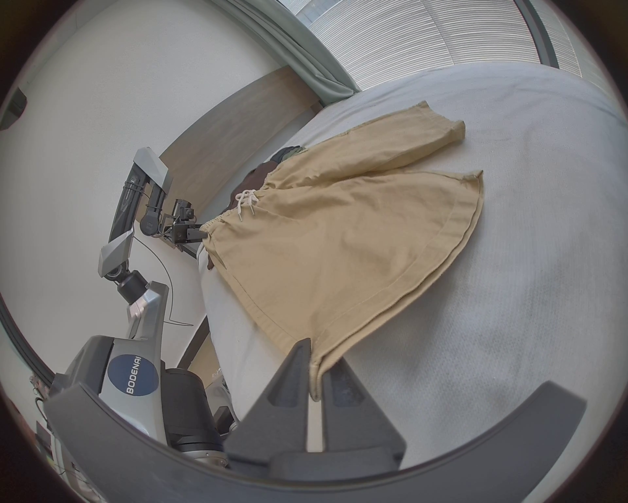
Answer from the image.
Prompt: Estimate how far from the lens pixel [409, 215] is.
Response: ~5.9 in

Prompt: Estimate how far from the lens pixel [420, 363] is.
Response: ~3.6 in

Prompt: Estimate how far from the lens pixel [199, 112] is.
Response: ~28.0 in

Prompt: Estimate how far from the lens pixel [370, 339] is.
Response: ~4.8 in

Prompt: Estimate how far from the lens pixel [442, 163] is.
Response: ~6.5 in

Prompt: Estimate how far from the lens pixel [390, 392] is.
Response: ~3.6 in

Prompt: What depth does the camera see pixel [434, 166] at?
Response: ~6.8 in

